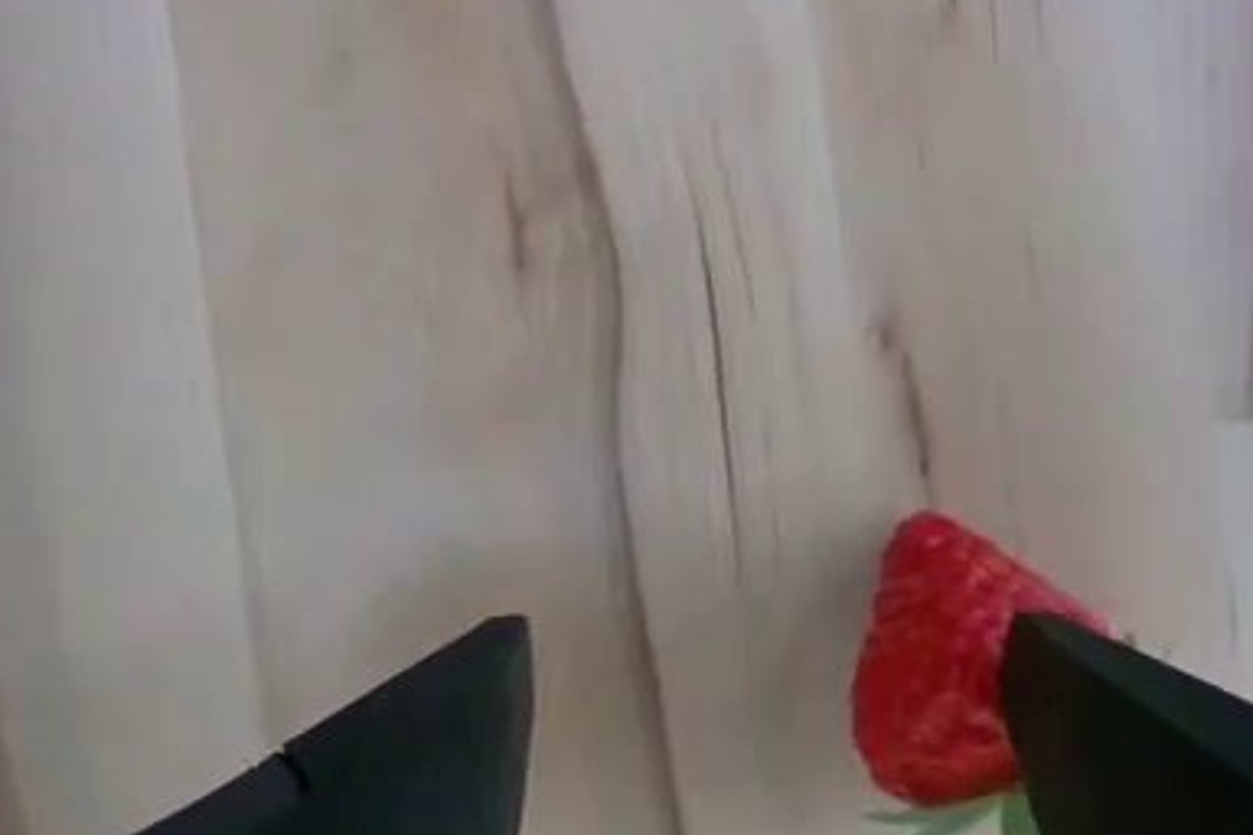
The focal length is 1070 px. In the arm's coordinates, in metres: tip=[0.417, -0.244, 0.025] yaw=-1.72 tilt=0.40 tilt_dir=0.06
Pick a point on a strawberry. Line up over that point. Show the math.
Strawberry: pixel (957, 588)
Going straight down, the gripper lands at: (799, 644)
Gap right in the picture ≈ 0.017 m
Gap up in the picture ≈ 0.009 m
Picture right, in the arm's axes = (cos(yaw), sin(yaw)) = (cos(-1.72), sin(-1.72)) = (-0.149, -0.989)
Picture up, in the arm's axes = (-sin(yaw), cos(yaw)) = (0.989, -0.149)
Move = gap right × picture right + gap up × picture up = 0.017 × (-0.149, -0.989) + 0.009 × (0.989, -0.149) = (0.006, -0.018) m
New position = tip + move = (0.417, -0.244) + (0.006, -0.018) = (0.423, -0.262) m
Distance to move = √(0.006² + (-0.018)²) = 0.019 m
Lined up before moving (within 0.02 m)? 0.019 < 0.02, so yes
